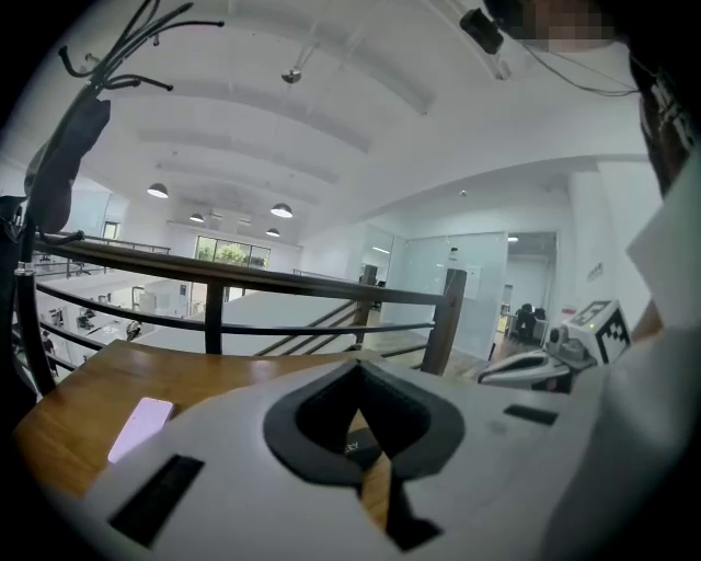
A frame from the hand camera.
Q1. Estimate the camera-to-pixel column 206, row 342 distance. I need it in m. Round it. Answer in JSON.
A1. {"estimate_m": 0.5}

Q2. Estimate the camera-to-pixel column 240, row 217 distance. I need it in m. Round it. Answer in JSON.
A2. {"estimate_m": 5.2}

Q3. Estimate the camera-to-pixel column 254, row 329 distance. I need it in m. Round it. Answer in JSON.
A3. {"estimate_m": 0.6}

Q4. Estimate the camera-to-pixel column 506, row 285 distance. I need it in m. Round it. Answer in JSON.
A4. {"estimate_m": 2.4}

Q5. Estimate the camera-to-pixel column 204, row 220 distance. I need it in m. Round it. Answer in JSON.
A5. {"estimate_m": 4.9}

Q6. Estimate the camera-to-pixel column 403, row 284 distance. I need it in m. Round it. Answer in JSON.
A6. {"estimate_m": 4.2}

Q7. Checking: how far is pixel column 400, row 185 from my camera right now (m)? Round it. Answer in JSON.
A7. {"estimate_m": 2.1}

